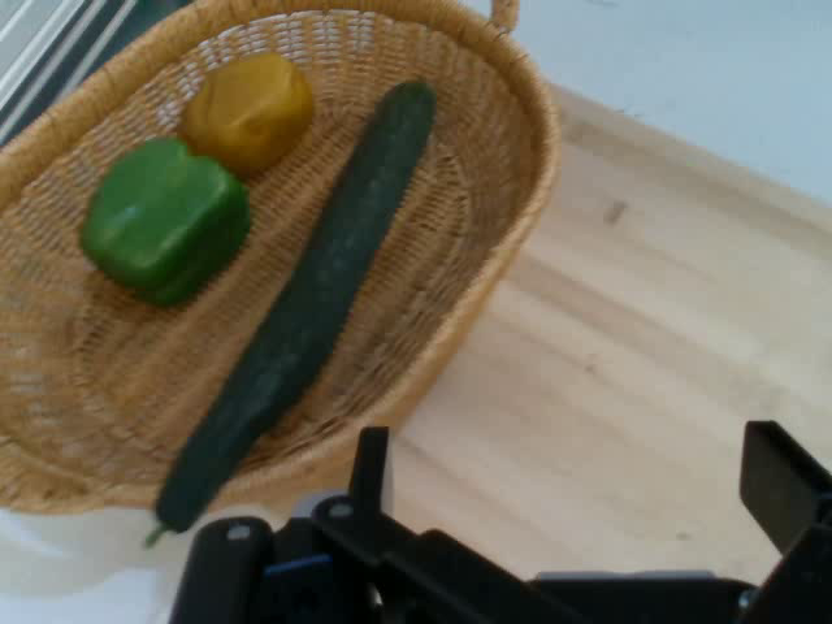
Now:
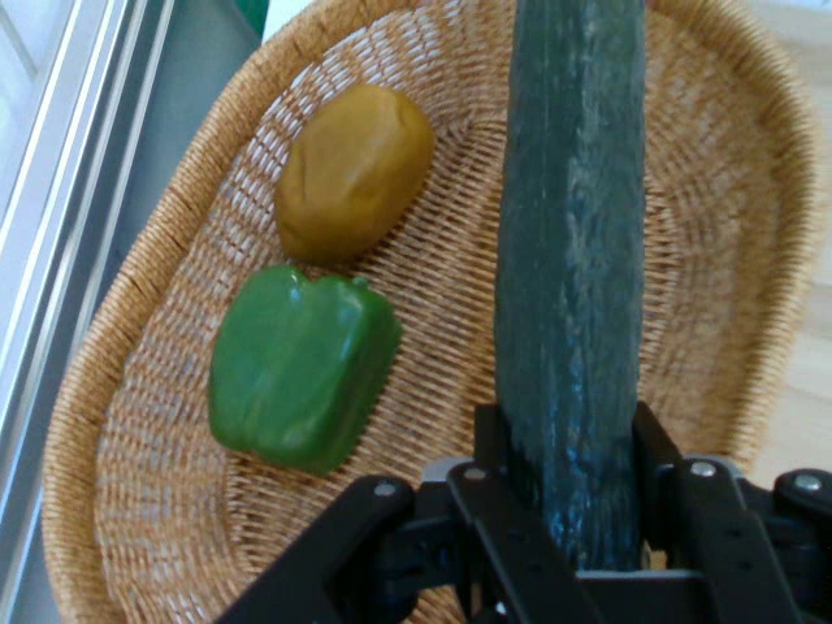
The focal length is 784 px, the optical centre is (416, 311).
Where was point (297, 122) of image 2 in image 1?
[216, 64]
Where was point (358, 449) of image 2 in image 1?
[194, 304]
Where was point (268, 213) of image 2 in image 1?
[173, 123]
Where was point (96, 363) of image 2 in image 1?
[4, 170]
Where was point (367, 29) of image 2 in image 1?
[287, 16]
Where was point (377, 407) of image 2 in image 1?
[218, 279]
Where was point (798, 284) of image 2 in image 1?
[517, 228]
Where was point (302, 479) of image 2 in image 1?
[142, 316]
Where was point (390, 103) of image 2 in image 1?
[287, 70]
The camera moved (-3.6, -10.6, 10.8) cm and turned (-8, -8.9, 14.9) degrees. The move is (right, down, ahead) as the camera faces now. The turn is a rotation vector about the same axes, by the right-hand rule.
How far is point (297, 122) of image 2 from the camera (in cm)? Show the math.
Match in image 1: (216, 64)
Lens distortion: small
With the camera's turn undone = (216, 64) rotated by (8, 8.9, -14.9) degrees = (263, -4)
Parallax in y = -4 - 122 = -126 px
Pixels from centre = -4 - 311 = -315 px
Depth = (focal length * move down - pixels from centre * move ahead) / parallax = (784 * (-10.6) - (-315) * 10.8) / (-126) = (-8310.4 - (-3402)) / (-126) = -4908.4 / (-126) = 39.0 cm
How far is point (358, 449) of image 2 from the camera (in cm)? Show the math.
Match in image 1: (194, 304)
Lens distortion: small
With the camera's turn undone = (194, 304) rotated by (8, 8.9, -14.9) degrees = (310, 237)
Parallax in y = 237 - 449 = -212 px
Pixels from centre = 237 - 311 = -74 px
Depth = (focal length * move down - pixels from centre * move ahead) / parallax = (784 * (-10.6) - (-74) * 10.8) / (-212) = (-8310.4 - (-799.2)) / (-212) = -7511.2 / (-212) = 35.4 cm
